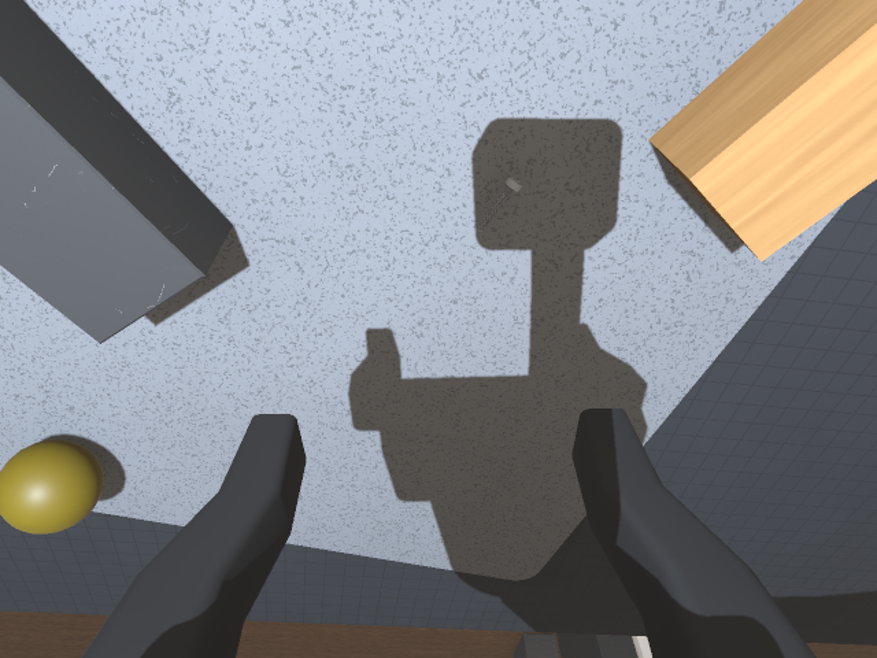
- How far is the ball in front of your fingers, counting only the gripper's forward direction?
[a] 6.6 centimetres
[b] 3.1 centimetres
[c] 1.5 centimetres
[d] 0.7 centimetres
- a
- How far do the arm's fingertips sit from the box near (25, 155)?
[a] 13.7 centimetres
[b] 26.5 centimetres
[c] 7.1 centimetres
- a
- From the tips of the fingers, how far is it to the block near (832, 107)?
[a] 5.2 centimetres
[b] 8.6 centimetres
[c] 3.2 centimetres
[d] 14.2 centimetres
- d
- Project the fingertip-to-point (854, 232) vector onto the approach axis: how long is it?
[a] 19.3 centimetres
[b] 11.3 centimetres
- b
